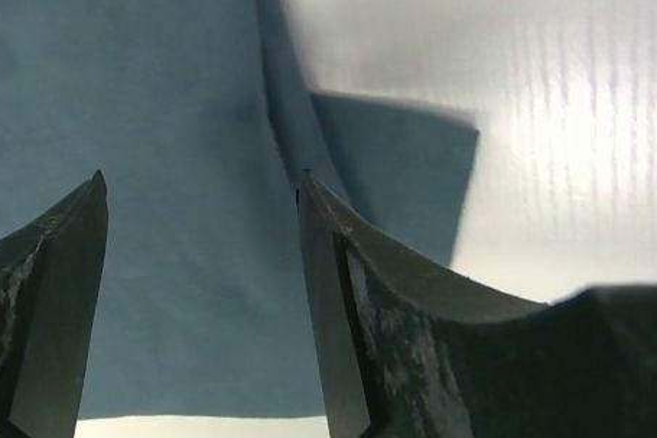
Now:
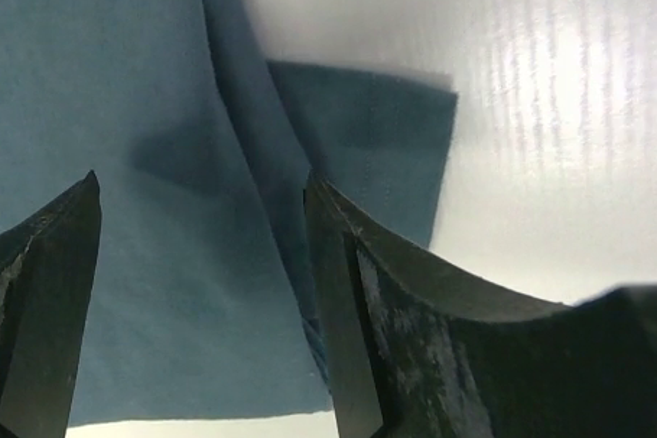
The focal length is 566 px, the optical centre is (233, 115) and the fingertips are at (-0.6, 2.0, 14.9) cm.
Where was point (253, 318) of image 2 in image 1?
[287, 322]
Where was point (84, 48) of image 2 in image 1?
[153, 74]
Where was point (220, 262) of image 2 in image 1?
[260, 269]
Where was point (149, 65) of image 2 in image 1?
[209, 94]
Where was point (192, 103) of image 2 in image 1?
[244, 128]
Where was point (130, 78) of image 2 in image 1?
[190, 105]
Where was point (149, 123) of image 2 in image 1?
[204, 144]
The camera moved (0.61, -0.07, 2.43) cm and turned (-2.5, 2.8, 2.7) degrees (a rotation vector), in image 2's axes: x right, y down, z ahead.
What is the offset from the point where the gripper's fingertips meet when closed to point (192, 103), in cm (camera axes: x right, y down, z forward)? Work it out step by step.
Match in image 1: (244, 128)
Lens distortion: small
Corrected for the turn = (244, 128) rotated by (2.5, -2.8, -2.7) degrees = (216, 103)
Parallax in x = 216 - 192 = 24 px
Pixels from centre = 216 - 233 = -17 px
Depth = (focal length * move right - pixels from centre * move ahead) / parallax = (566 * 0.61 - (-17) * 2.43) / 24 = (345.26 - (-41.31)) / 24 = 386.57 / 24 = 16.1 cm
Right of the camera = (x - centre x) * depth / focal length = (192 - 233) * 16.1 / 566 = -1.2 cm
Down from the camera = (y - centre y) * depth / focal length = (103 - 115) * 16.1 / 566 = -0.3 cm
Offset = (right, down, depth) - fingertips = (-1.2, -0.3, 16.1) - (-0.6, 2.0, 14.9) = (-0.6, -2.3, 1.2) cm
Between the fingers? no
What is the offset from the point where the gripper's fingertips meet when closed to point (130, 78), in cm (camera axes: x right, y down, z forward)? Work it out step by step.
Match in image 1: (190, 105)
Lens distortion: small
Corrected for the turn = (190, 105) rotated by (2.5, -2.8, -2.7) degrees = (161, 83)
Parallax in x = 161 - 130 = 31 px
Pixels from centre = 161 - 233 = -72 px
Depth = (focal length * move right - pixels from centre * move ahead) / parallax = (566 * 0.61 - (-72) * 2.43) / 31 = (345.26 - (-174.96)) / 31 = 520.22 / 31 = 16.8 cm
Right of the camera = (x - centre x) * depth / focal length = (130 - 233) * 16.8 / 566 = -3.1 cm
Down from the camera = (y - centre y) * depth / focal length = (78 - 115) * 16.8 / 566 = -1.1 cm
Offset = (right, down, depth) - fingertips = (-3.1, -1.1, 16.8) - (-0.6, 2.0, 14.9) = (-2.5, -3.1, 1.9) cm
Between the fingers? no
